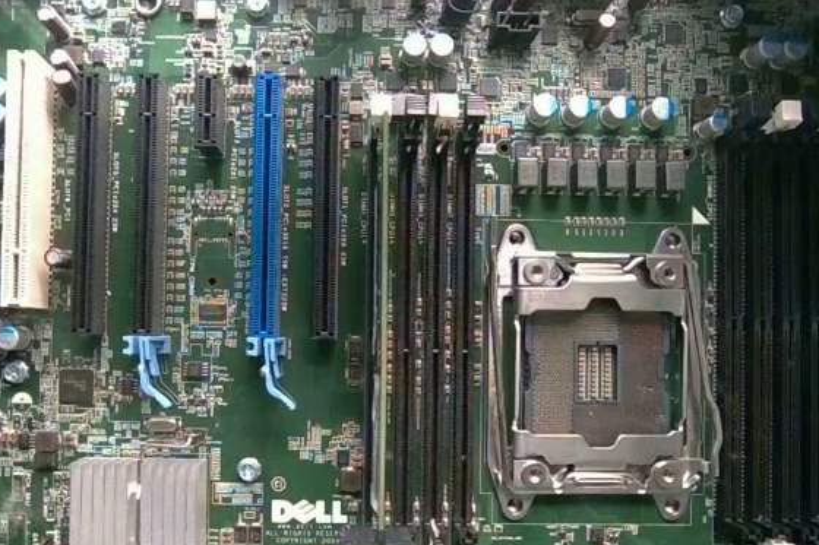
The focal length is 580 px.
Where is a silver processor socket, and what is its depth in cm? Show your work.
Position in the image: (600, 370)
Edge pixels: (598, 253), (598, 493)
Size in pixels = 493 - 253 = 240 px
Real size ~ 8.4 cm
Distance = focal length * real size / size in pixels = 580 * 8.4 / 240 = 20.3 cm
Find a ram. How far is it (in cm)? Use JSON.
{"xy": [382, 339], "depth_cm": 19.8}
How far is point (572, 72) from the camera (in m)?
0.21
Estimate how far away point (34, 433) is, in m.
0.20
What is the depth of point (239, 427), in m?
0.20
